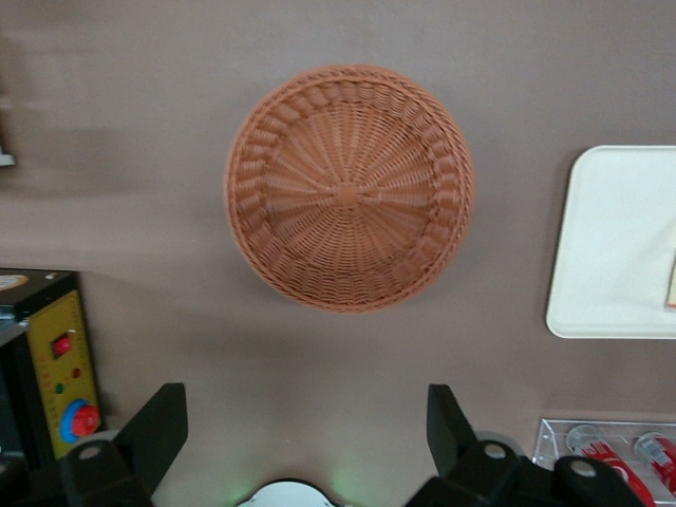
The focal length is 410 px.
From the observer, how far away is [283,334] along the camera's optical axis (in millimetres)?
604

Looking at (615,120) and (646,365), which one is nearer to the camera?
(615,120)

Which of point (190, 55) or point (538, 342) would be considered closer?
point (190, 55)

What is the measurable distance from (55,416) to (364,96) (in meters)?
0.57

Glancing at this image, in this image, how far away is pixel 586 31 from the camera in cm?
47.0

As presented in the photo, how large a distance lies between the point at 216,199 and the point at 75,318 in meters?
0.27

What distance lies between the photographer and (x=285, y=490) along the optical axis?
65.9cm

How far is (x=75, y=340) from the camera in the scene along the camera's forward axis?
578 mm

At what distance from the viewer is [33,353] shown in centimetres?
50.0

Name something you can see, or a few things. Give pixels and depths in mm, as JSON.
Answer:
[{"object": "black control box", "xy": [58, 369], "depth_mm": 545}]

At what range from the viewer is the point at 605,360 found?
0.60 meters

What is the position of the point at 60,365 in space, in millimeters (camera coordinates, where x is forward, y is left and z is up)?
(550, 379, -145)

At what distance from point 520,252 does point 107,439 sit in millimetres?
545

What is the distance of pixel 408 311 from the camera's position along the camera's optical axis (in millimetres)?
587

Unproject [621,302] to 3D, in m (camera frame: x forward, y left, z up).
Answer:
(0.572, -0.395, -0.061)

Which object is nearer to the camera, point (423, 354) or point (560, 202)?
point (560, 202)

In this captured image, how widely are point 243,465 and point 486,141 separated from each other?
0.63 metres

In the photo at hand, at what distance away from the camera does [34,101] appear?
1.675 feet
